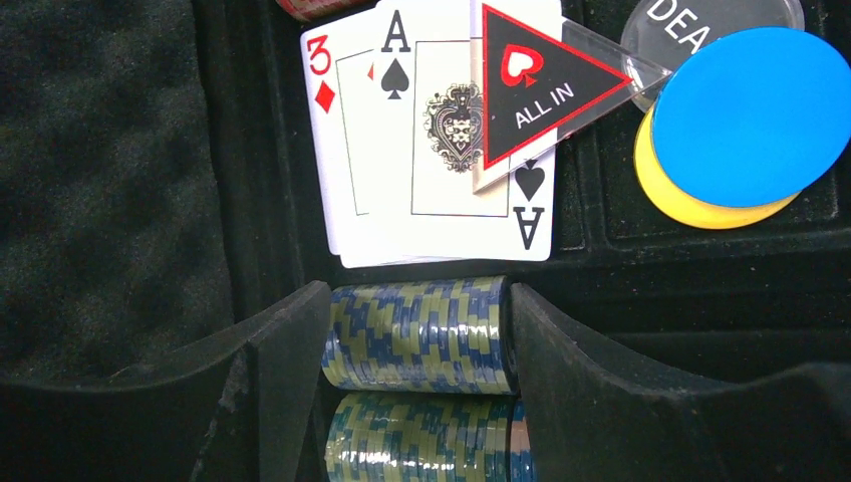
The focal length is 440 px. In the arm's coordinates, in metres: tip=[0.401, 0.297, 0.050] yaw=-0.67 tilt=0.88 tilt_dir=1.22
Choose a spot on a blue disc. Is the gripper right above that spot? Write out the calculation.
Blue disc: at (752, 119)
Going straight down, the gripper lands at: (416, 293)
Gap right in the picture ≈ 0.098 m
Gap up in the picture ≈ 0.053 m
Picture right, in the arm's axes = (cos(yaw), sin(yaw)) = (cos(-0.67), sin(-0.67)) = (0.784, -0.621)
Picture up, in the arm's axes = (-sin(yaw), cos(yaw)) = (0.621, 0.784)
Move = gap right * picture right + gap up * picture up = 0.098 * (0.784, -0.621) + 0.053 * (0.621, 0.784) = (0.110, -0.019) m
New position = tip + move = (0.401, 0.297) + (0.110, -0.019) = (0.511, 0.278) m
Distance to move = sqrt(0.110^2 + (-0.019)^2) = 0.112 m
Lined up (within 0.02 m)? 0.112 >= 0.02, so no
